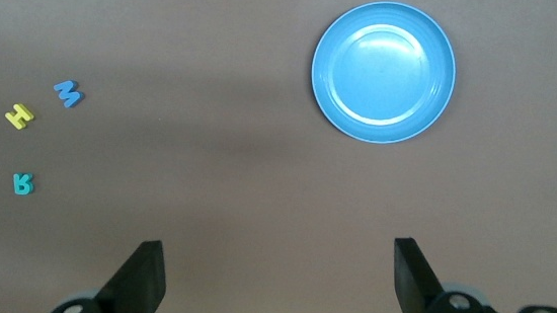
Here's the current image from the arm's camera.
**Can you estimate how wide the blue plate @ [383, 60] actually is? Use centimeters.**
19.6 cm

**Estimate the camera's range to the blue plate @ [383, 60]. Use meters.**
0.556 m

